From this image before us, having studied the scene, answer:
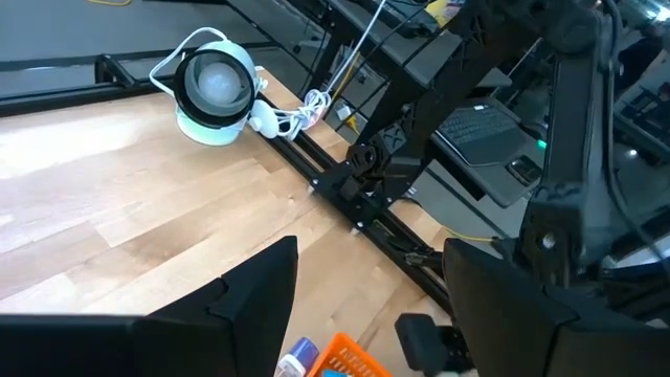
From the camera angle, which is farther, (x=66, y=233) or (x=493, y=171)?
(x=493, y=171)

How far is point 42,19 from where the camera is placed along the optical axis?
200.8cm

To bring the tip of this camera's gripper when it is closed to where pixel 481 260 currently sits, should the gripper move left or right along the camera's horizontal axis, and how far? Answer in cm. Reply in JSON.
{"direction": "right", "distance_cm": 2.7}

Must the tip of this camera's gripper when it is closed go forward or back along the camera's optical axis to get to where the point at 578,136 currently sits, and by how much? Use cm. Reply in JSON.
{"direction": "forward", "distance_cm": 20.3}

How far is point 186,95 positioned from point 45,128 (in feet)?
0.624

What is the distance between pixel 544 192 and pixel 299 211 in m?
0.357

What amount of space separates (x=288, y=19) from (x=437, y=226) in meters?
3.471

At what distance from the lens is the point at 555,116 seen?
1.072 ft

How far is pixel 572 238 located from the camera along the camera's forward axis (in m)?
0.306

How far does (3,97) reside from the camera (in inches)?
17.48

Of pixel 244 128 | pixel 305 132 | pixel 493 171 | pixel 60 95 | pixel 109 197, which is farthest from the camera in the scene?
pixel 493 171

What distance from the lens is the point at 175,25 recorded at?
261.4 cm

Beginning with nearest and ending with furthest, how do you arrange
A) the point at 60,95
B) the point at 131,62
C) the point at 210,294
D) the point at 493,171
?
the point at 210,294, the point at 60,95, the point at 493,171, the point at 131,62

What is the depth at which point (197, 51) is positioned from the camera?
1.547 ft

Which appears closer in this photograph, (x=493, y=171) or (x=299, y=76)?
(x=493, y=171)

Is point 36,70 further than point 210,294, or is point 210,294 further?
point 36,70

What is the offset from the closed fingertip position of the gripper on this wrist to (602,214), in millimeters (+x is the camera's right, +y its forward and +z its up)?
(240, 207, -2)

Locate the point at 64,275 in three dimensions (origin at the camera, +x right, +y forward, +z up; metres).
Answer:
(-0.289, 0.353, -0.089)

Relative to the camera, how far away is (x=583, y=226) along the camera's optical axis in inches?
11.91

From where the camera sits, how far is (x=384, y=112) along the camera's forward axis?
0.961 m

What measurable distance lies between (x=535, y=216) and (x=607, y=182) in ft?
0.242

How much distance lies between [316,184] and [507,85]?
989mm

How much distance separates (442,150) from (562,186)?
20.46 inches

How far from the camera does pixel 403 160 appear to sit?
19.81 inches

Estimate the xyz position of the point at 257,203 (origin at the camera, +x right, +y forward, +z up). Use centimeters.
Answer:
(-12.8, 53.6, -1.9)

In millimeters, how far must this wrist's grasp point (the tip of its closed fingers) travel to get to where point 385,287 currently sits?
452

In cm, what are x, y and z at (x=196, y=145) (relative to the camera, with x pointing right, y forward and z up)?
(-23.6, 56.2, 7.8)
